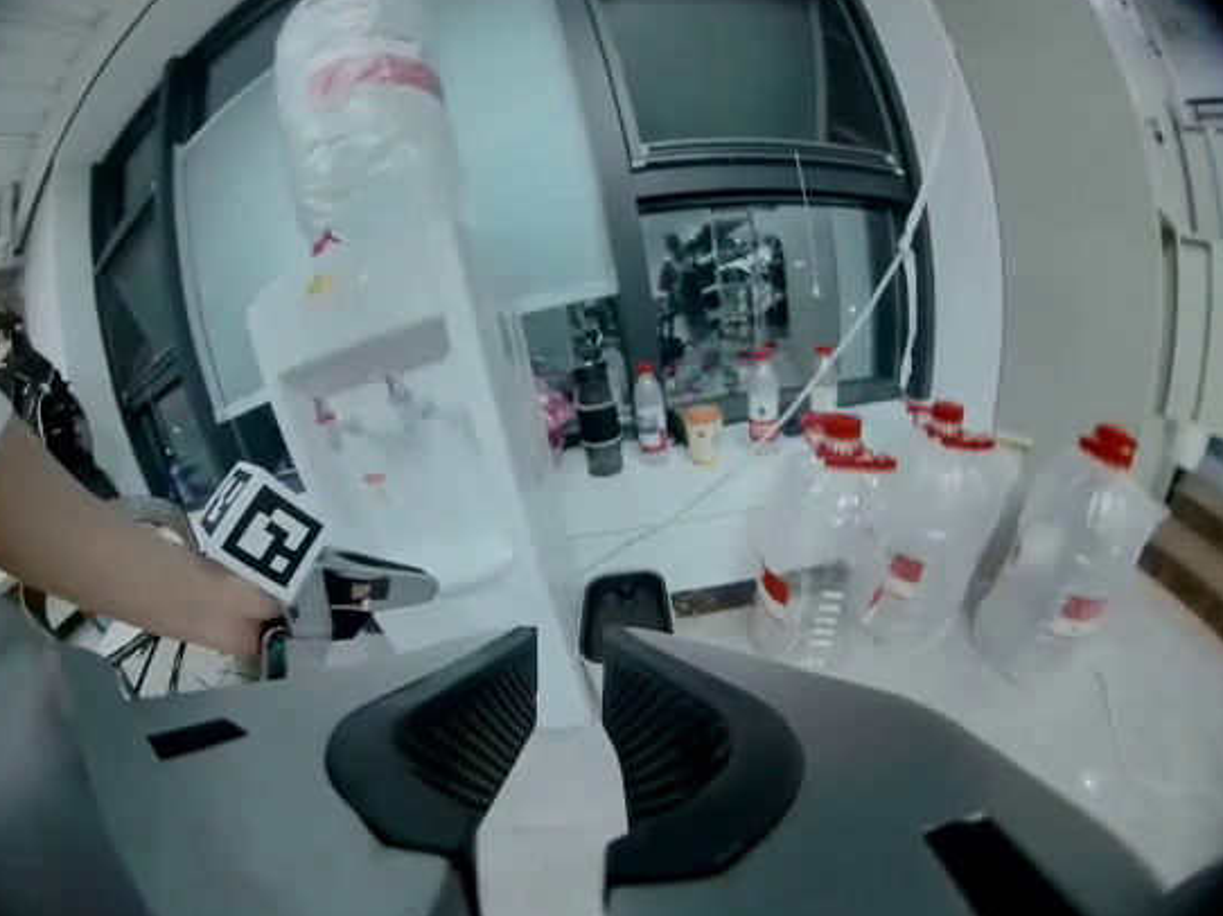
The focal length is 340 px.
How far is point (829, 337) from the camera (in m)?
1.010
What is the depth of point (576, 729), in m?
0.568
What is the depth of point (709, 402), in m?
0.950
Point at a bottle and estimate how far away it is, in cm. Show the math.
Position in the image: (653, 434)
Edge pixels: (645, 361), (653, 463)
Size in pixels = sqrt((653 - 645)**2 + (463 - 361)**2) = 102 px
Actual size ~ 22.5 cm
Depth = focal length * actual size / size in pixels = 340 * 22.5 / 102 = 75.0 cm
